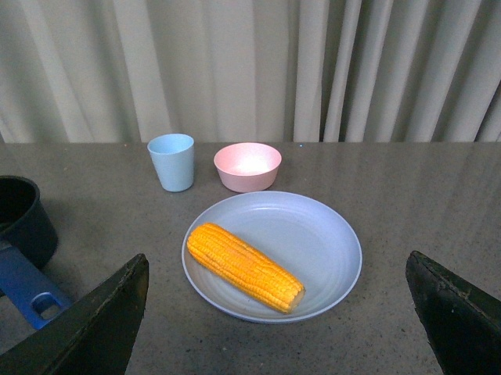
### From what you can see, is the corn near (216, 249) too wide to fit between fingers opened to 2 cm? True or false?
true

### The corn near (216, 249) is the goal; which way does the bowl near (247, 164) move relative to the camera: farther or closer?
closer

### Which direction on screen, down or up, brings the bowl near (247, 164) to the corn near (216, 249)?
down

